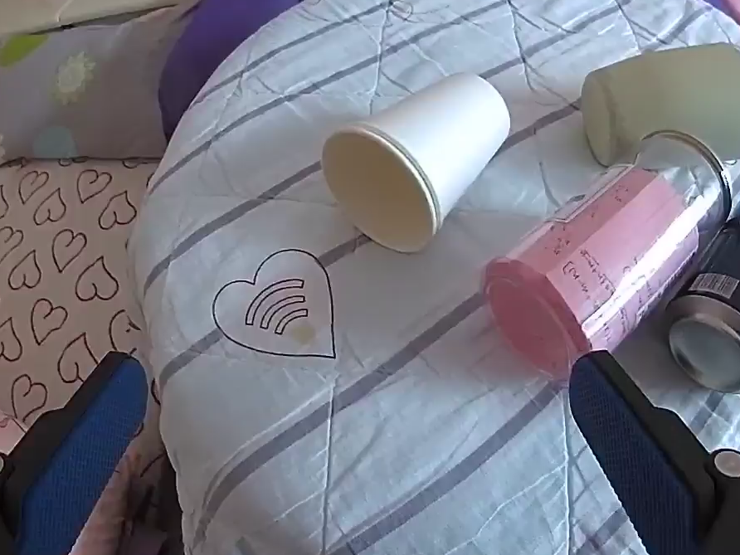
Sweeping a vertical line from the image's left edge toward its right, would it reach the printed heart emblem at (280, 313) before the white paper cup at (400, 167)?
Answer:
yes
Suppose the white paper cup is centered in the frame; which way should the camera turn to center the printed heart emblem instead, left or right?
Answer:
left
